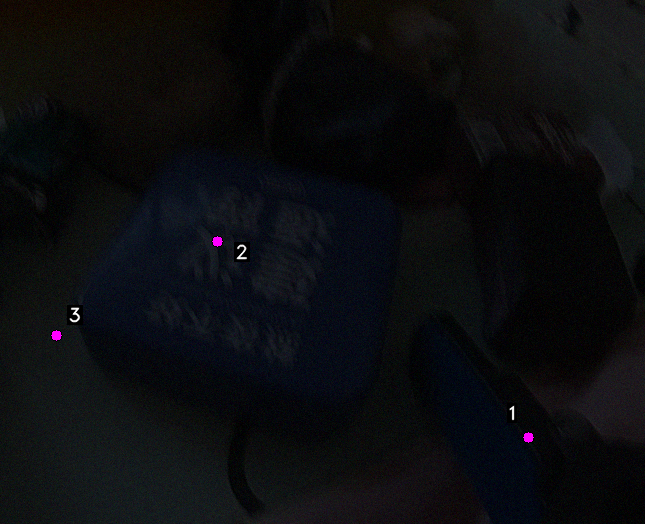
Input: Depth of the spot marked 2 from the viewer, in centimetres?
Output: Roughly 11.1 cm from the viewpoint.
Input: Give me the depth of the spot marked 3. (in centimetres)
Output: Maybe 11.4 cm.
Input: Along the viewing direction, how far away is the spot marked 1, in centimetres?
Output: 8.5 cm from the camera.
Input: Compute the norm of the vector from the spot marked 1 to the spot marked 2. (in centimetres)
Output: ~7.7 cm
